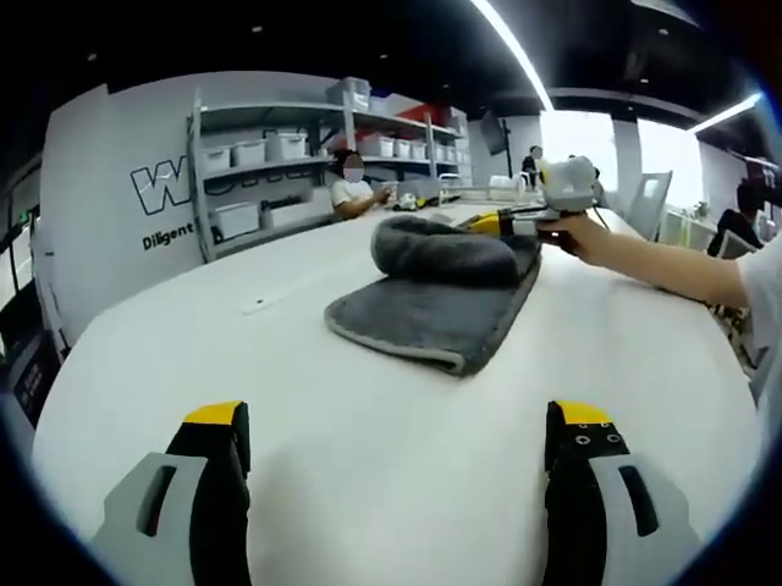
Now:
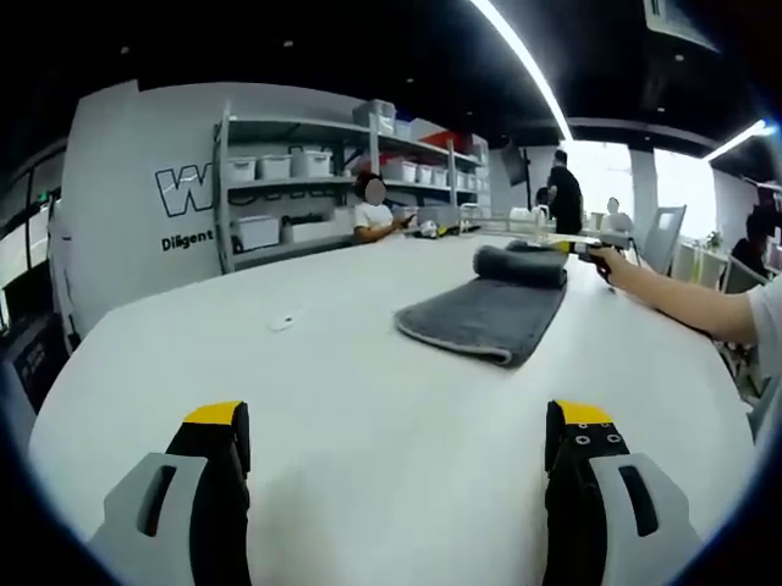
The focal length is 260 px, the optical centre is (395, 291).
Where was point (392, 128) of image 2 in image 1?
[367, 105]
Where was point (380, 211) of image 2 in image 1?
[360, 187]
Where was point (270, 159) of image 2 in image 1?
[244, 145]
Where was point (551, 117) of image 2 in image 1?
[531, 88]
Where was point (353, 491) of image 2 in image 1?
[319, 480]
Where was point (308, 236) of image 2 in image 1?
[288, 218]
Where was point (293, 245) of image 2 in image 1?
[274, 229]
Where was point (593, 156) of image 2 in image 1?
[574, 125]
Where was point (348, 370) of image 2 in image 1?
[318, 349]
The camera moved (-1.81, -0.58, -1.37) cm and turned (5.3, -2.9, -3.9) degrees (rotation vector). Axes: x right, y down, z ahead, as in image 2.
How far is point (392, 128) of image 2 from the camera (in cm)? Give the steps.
Match in image 1: (367, 105)
Lens distortion: too large to triangulate
Depth ≈ 256.0 cm
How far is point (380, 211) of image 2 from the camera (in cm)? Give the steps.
Match in image 1: (360, 187)
Lens distortion: small
Corrected for the turn = (360, 187) rotated by (-5.3, 2.9, 3.9) degrees = (380, 213)
Shift in y = 213 - 211 = 2 px, too small to triangulate
Depth ≈ 215.5 cm
